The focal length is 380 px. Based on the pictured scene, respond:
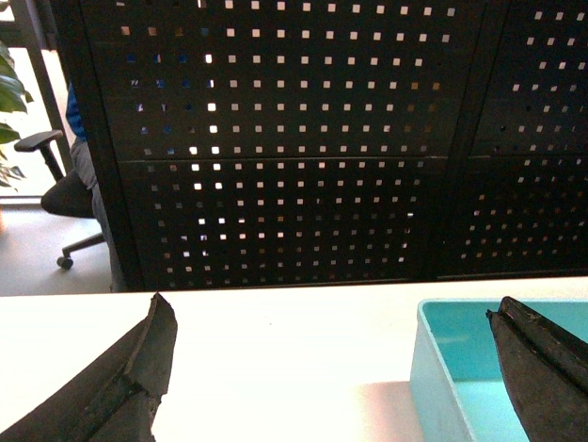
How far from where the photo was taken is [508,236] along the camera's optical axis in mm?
823

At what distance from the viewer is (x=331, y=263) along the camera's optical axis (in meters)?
0.805

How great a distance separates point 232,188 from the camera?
69.4 centimetres

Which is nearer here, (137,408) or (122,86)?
(137,408)

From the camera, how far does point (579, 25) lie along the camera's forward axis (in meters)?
0.620

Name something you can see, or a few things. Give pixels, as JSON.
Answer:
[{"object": "plant", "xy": [6, 90]}, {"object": "office chair", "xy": [63, 189]}]

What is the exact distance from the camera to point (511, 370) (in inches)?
3.55

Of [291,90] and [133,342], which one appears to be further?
[291,90]

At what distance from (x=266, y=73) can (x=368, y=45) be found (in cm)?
16.3

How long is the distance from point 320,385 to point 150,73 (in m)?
0.506

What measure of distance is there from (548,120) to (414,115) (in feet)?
0.886

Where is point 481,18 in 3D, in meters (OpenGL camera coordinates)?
(0.293, 0.317, -0.593)

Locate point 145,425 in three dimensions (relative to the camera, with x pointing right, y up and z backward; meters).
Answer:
(-0.033, -0.046, -0.084)

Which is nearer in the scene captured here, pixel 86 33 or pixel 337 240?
pixel 86 33

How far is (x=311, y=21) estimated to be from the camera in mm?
567

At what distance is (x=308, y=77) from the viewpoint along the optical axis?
0.609 meters

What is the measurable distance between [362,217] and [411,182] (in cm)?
11.5

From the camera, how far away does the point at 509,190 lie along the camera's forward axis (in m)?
0.767
